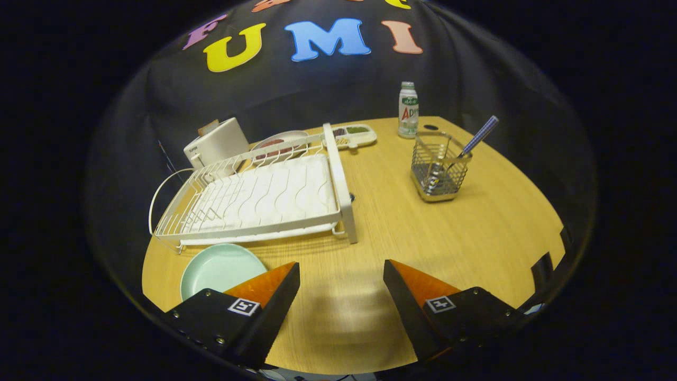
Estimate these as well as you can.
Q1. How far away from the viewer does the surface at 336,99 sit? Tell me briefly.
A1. About 63.8 cm from the camera.

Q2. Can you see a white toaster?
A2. Yes

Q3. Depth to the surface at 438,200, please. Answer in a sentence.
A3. That's 26.5 cm.

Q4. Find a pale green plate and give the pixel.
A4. 219,268

